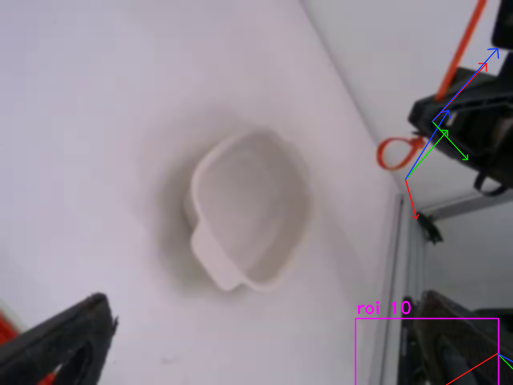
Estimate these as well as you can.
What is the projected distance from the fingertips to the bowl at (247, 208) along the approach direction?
25.4 centimeters.
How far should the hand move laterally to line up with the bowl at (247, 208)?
Left: 1.8 centimeters.
